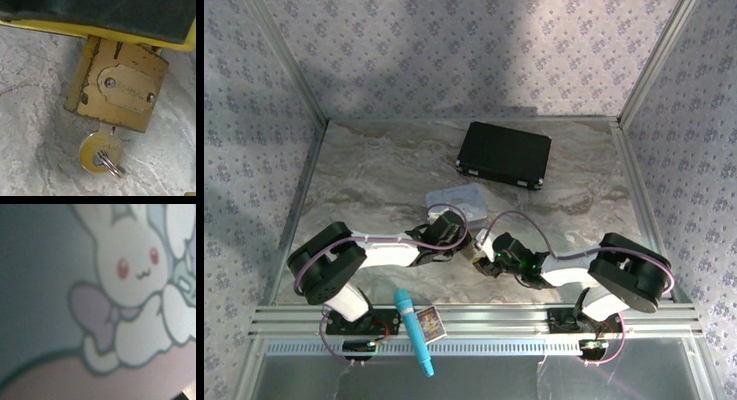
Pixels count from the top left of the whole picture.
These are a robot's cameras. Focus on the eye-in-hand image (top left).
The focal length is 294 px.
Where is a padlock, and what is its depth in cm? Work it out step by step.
Pixel: (120, 86)
Edge pixels: (77, 69), (158, 95)
Apparent size = √((158 − 77)² + (95 − 69)²) = 85 px
Physical size ≈ 2.8 cm
Depth = focal length × physical size ÷ apparent size = 294 × 2.8 ÷ 85 = 9.7 cm
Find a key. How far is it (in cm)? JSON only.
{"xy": [98, 154], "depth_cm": 10.1}
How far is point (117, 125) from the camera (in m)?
0.094
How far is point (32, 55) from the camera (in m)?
0.127
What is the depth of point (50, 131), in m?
0.114
